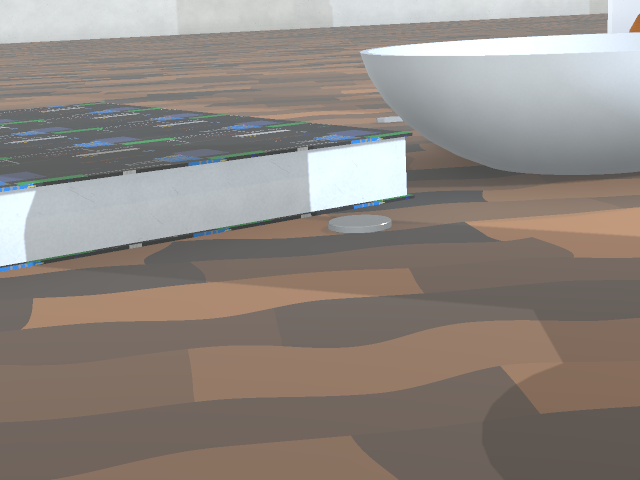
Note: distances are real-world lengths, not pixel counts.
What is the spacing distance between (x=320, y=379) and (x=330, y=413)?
17 millimetres

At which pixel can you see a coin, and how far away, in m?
[359, 224], 0.313 m

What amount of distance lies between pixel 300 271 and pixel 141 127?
0.167 meters

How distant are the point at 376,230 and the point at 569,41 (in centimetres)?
22.5

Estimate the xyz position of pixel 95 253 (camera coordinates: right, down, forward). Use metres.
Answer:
(-0.061, 0.004, 0.299)

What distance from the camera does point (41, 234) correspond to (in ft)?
0.957

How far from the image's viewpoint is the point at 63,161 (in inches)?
12.90

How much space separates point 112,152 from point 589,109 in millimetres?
150

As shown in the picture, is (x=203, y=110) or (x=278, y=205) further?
(x=203, y=110)

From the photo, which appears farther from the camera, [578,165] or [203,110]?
[203,110]

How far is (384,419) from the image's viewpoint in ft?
0.561

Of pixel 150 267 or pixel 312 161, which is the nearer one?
pixel 150 267

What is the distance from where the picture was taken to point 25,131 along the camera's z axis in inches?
16.61

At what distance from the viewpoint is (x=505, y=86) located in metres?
0.354

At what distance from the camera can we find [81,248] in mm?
299

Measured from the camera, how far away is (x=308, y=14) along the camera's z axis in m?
3.358

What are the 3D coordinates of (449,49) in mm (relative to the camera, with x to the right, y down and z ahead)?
(57, -83, 486)

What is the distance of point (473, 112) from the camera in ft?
1.208
